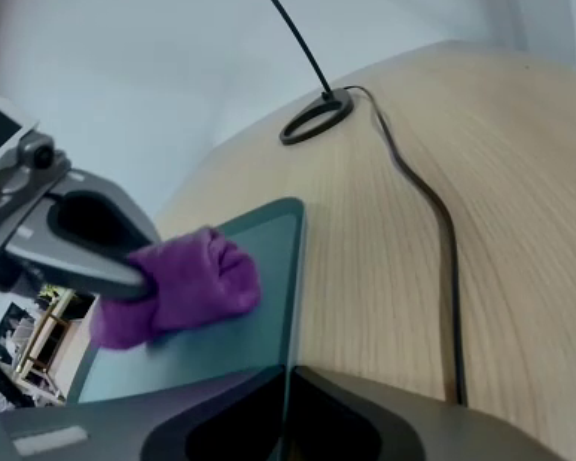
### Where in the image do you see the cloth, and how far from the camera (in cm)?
column 189, row 284, 13.0 centimetres

